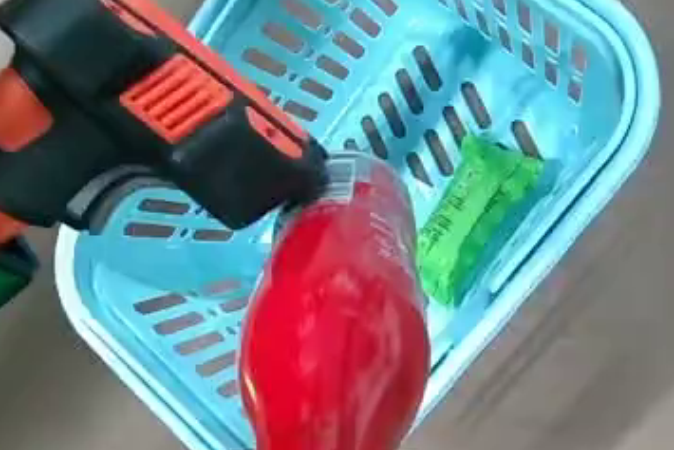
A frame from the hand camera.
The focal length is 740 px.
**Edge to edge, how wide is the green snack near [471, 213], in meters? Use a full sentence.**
The width of the green snack near [471, 213] is 0.049 m.

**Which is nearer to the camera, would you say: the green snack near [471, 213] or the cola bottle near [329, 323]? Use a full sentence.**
From the camera's viewpoint, the closer of the green snack near [471, 213] and the cola bottle near [329, 323] is the cola bottle.

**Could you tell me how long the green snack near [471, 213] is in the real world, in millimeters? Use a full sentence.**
The estimate for the length of the green snack near [471, 213] is 116 mm.

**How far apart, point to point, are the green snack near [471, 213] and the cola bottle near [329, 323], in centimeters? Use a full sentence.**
From the green snack near [471, 213] to the cola bottle near [329, 323] it is 35.3 cm.

